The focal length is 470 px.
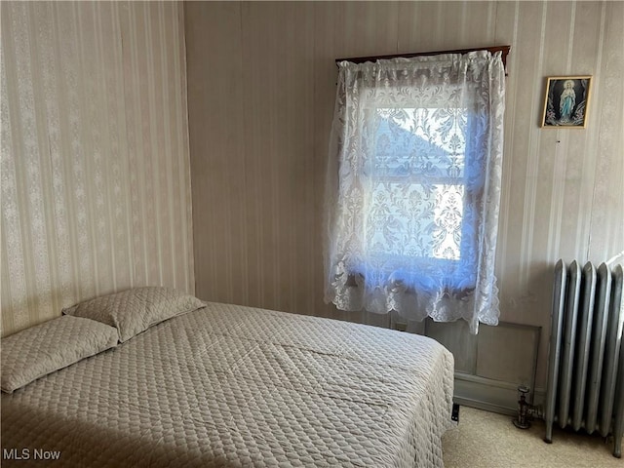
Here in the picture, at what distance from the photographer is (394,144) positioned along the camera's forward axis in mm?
2680

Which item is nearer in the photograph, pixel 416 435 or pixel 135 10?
pixel 416 435

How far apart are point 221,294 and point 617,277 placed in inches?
97.7

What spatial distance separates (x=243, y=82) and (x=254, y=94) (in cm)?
12

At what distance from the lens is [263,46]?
10.1 ft

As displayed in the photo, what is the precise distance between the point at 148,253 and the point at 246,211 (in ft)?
2.33

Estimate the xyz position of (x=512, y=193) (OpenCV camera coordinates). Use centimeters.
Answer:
(111, -22, 259)

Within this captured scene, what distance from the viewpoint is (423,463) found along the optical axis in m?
1.76

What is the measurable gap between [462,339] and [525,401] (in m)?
0.46

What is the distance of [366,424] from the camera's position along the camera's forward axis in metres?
1.60

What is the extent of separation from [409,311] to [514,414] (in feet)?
2.74

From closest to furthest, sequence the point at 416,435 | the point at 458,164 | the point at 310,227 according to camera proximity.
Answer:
the point at 416,435 → the point at 458,164 → the point at 310,227

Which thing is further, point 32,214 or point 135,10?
point 135,10

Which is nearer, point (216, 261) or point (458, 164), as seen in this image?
point (458, 164)

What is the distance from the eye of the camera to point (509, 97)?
2.53 metres

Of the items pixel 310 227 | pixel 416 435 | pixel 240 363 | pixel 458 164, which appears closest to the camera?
pixel 416 435

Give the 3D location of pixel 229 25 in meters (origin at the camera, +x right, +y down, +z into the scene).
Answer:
(-0.56, -1.40, 3.16)

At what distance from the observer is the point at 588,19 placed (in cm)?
235

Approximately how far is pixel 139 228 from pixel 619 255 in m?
2.75

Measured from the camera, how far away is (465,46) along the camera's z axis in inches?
102

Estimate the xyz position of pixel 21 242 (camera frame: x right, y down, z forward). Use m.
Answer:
(-1.40, 0.04, 2.25)

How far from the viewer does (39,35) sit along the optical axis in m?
2.28

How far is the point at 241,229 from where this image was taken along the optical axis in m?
3.33
